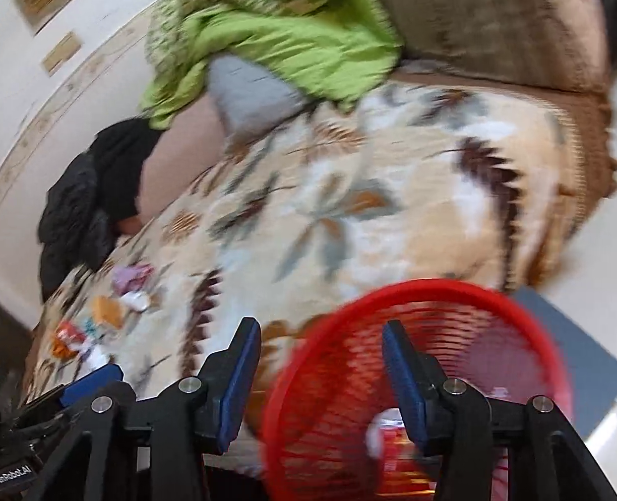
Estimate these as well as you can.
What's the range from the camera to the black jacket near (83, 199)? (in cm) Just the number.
74.5
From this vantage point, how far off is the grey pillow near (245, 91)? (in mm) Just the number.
667
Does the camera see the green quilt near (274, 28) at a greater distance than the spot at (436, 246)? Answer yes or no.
yes
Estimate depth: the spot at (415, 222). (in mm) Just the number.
285
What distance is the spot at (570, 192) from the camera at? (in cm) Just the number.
28.5
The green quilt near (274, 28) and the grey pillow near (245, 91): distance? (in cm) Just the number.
17.5
